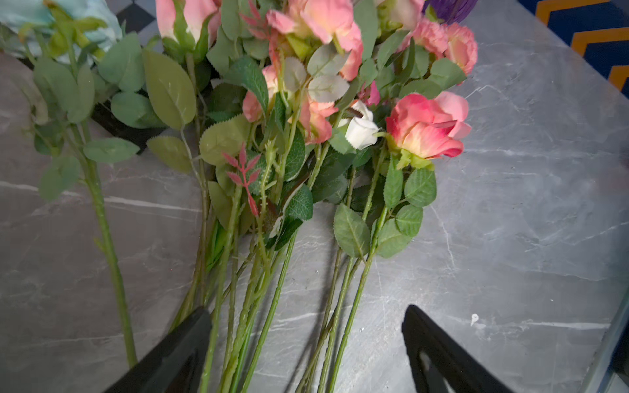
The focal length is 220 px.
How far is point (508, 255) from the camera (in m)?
0.268
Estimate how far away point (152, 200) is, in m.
0.234
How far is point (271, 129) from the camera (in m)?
0.160
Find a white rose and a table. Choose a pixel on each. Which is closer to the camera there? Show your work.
White rose: at (361, 131), depth: about 21.5 cm
Table: at (510, 238), depth: about 27.4 cm
Comparison: 21.5 < 27.4
Closer: white rose
